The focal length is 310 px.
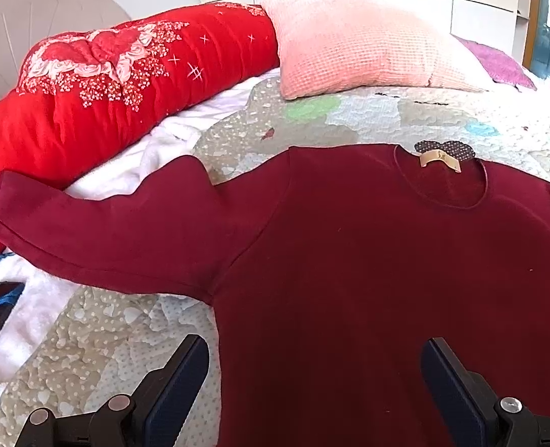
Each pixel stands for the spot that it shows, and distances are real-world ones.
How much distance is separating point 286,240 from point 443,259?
0.385 ft

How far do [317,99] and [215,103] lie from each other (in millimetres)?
211

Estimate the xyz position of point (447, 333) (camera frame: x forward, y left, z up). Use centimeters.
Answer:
(15.7, -10.3, -6.4)

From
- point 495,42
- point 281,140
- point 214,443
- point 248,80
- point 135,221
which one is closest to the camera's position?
point 214,443

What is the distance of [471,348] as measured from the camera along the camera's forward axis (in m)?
0.146

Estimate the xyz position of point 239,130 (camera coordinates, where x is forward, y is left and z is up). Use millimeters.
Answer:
(434, 53, 134)

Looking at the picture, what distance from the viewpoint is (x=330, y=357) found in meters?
0.160

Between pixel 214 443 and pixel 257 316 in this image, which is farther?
pixel 257 316

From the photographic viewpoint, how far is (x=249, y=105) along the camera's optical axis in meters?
0.489

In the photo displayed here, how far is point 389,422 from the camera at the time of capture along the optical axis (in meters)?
0.128

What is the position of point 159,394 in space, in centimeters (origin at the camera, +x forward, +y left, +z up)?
(7.5, 3.5, -4.7)

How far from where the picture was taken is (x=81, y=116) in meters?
0.354

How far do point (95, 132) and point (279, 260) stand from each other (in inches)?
13.71

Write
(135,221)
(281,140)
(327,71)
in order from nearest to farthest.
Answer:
(135,221), (281,140), (327,71)

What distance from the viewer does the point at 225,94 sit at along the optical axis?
0.588 metres

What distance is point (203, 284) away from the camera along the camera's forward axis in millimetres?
215

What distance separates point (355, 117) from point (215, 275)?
0.313m

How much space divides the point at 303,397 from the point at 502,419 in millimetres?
112

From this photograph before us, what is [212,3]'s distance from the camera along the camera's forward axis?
642mm

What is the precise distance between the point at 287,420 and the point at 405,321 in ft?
0.298

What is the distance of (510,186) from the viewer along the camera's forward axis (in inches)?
10.12

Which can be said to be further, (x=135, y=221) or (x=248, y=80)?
(x=248, y=80)

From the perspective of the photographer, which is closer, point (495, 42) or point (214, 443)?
point (214, 443)
